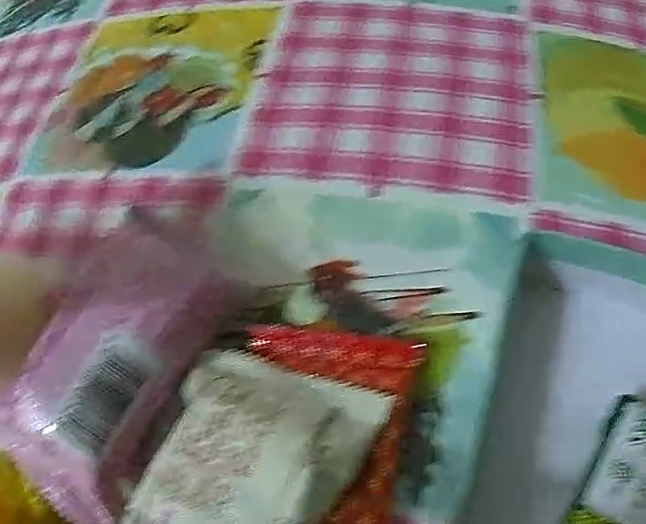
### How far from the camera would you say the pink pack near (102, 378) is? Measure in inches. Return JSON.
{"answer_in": 6.5}

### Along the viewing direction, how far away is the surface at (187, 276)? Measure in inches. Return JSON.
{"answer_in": 7.4}

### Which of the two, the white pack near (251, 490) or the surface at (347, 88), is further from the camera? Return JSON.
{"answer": "surface at (347, 88)"}

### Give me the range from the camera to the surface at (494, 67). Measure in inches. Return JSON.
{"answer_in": 10.1}

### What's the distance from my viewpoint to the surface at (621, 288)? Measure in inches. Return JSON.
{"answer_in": 7.2}

